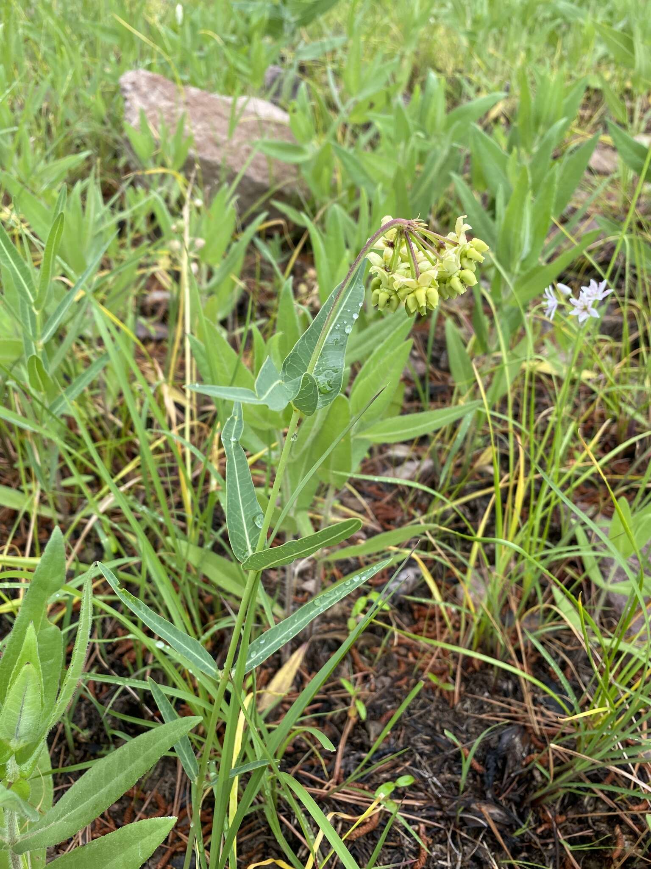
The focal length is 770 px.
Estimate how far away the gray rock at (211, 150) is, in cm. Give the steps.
Opposite edges: (135, 69), (300, 197)
Real span ~ 25.7 cm
Span in pixels = sqrt((300 - 135)**2 + (197 - 69)**2) = 209 px
Distance = focal length * real span / span in pixels = 770 * 25.7 / 209 = 94.7 cm
